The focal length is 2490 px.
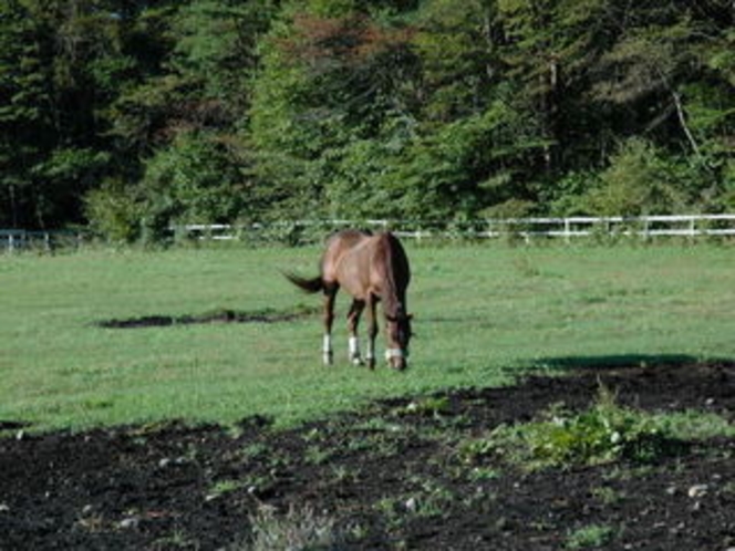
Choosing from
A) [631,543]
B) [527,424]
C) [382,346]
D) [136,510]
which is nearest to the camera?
[631,543]

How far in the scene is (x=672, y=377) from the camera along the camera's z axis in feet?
92.8

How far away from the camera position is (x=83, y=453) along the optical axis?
21.6 m

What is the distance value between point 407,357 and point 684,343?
4.70m

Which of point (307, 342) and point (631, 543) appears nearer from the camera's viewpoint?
point (631, 543)

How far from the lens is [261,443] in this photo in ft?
70.5

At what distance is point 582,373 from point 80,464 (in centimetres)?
1019

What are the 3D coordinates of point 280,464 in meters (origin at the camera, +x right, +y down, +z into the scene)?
(-0.69, 1.49, 19.72)

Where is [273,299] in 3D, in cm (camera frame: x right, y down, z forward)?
(-212, 54, 5653)

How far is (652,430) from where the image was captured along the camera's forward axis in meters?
18.7

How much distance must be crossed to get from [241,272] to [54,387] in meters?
42.7

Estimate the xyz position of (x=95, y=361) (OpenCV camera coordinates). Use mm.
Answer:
(-4015, 1267, 36812)

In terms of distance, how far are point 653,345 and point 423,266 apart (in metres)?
36.0

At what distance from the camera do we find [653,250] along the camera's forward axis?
7506 cm

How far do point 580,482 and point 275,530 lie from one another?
10.4ft

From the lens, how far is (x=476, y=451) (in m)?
19.5

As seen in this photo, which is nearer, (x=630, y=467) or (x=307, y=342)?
(x=630, y=467)

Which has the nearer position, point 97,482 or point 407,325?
point 97,482

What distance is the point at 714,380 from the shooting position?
91.0 ft

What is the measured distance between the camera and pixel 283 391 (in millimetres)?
28125

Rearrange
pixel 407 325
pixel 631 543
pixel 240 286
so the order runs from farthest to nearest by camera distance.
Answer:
pixel 240 286 > pixel 407 325 > pixel 631 543

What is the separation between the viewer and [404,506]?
16609mm

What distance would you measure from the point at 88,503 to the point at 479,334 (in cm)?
2342
